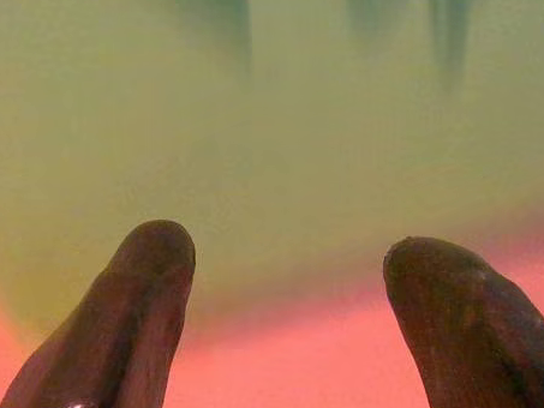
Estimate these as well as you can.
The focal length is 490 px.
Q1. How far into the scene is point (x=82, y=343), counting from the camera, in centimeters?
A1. 6.4 centimeters.

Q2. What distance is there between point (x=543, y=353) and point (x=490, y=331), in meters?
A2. 0.007 meters.

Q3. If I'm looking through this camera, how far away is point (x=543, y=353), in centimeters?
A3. 6.4 centimeters.

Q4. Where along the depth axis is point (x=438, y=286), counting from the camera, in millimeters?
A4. 82 millimeters.

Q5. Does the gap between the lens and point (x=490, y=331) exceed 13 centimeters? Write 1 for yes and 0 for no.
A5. 0

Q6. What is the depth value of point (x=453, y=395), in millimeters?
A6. 78 millimeters.

